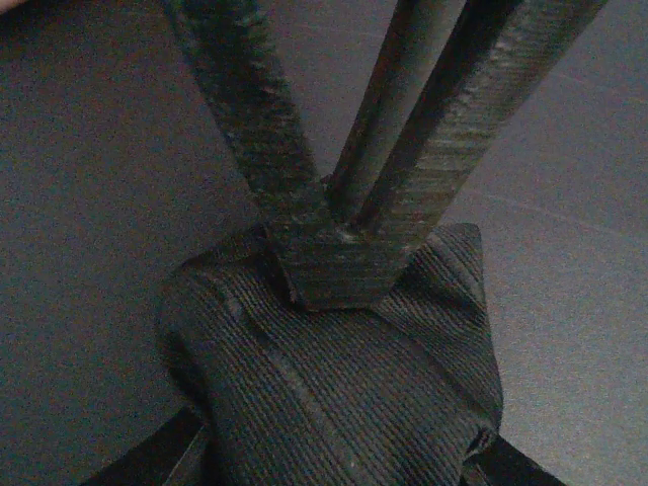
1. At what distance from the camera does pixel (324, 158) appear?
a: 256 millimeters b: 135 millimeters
b: 135 millimeters
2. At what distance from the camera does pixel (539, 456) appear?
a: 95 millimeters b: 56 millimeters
a: 95 millimeters
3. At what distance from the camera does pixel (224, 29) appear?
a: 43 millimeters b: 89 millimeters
a: 43 millimeters
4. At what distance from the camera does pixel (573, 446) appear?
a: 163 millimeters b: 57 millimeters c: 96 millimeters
c: 96 millimeters
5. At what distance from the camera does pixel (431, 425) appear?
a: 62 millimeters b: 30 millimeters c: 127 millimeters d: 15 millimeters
a: 62 millimeters
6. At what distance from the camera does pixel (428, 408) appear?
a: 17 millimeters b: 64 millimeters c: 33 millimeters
b: 64 millimeters
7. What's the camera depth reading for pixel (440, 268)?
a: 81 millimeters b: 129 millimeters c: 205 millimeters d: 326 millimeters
a: 81 millimeters
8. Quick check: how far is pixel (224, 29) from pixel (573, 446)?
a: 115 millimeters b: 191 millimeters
a: 115 millimeters
